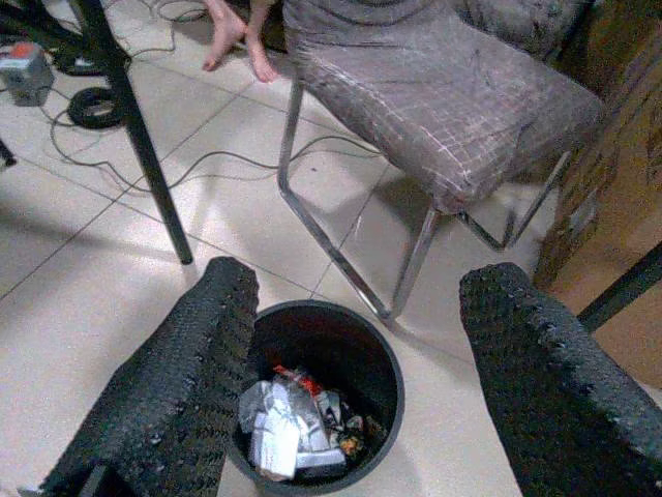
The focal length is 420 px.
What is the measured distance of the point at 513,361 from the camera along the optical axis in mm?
79

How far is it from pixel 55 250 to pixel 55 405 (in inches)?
13.51

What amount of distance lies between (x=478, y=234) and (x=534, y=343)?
93.7cm

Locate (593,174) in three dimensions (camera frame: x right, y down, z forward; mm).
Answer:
(557, -144, 887)

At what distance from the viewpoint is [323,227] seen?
3.119ft

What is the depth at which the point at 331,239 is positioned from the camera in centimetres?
93.3

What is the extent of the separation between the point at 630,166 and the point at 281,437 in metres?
0.722

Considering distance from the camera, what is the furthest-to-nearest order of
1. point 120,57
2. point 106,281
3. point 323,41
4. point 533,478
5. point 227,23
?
point 227,23
point 106,281
point 323,41
point 120,57
point 533,478

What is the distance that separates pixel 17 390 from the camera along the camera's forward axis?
72.4 centimetres

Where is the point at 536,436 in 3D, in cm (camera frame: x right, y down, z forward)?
(3.5, 3.3, 7.1)

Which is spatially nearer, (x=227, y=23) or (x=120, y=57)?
(x=120, y=57)

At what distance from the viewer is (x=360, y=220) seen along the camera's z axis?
968mm

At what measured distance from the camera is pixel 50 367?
2.459ft

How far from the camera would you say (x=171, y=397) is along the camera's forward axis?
58 mm

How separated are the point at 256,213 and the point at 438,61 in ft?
1.628

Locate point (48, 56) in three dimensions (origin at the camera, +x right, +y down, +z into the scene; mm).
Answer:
(-881, -577, 1303)

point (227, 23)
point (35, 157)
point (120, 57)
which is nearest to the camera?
point (120, 57)

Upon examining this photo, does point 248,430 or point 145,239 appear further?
point 145,239

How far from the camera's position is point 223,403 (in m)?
0.075

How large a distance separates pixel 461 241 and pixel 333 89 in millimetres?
468

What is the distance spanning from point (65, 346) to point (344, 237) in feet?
1.917

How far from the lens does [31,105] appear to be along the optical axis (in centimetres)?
116.5

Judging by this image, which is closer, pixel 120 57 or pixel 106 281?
pixel 120 57
